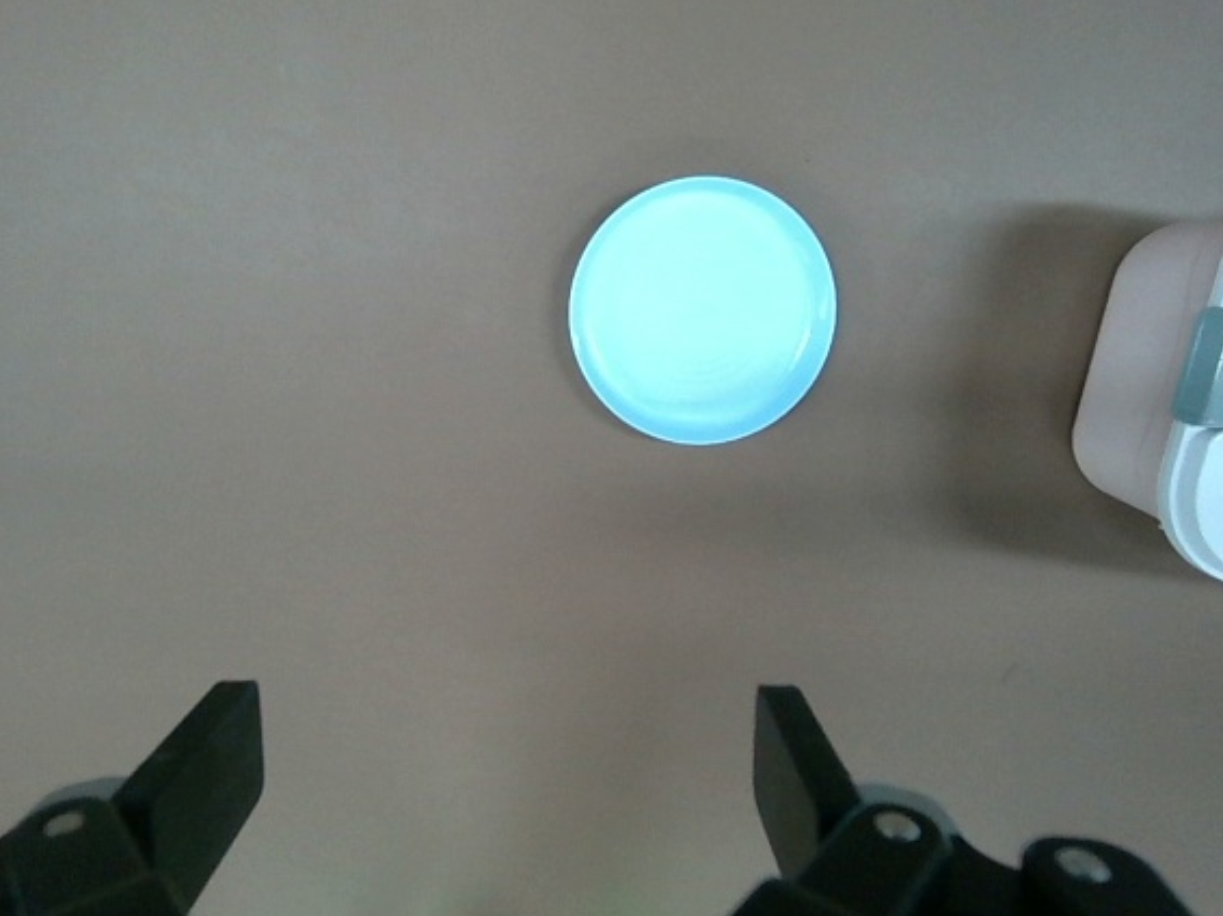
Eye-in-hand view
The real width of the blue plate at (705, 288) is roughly 18.6 cm.
